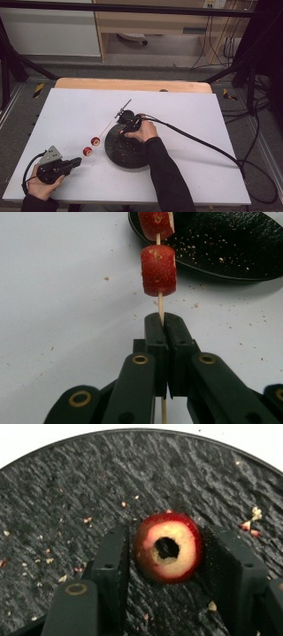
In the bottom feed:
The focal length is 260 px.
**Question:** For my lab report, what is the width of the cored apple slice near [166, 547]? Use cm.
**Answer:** about 2.3 cm

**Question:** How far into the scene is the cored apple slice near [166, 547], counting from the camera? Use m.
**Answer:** about 0.088 m

